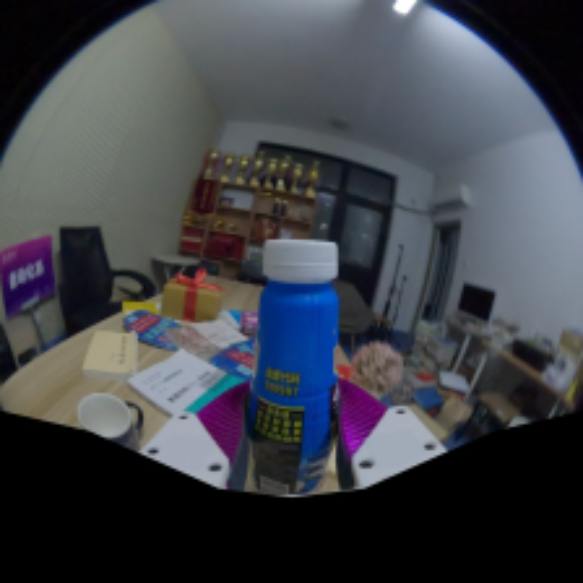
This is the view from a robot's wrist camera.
(1) Looking at this picture, how long is the white cap? (in cm)
Solution: 2.9cm
(2) the white cap, width
(in cm)
Solution: 1.6cm
(3) Along the viewing direction, how far away is the white cap? (in cm)
Solution: 8.5cm
(4) Distance from the white cap near (300, 261) to the bottle near (295, 365)? (in cm)
Solution: 4.0cm
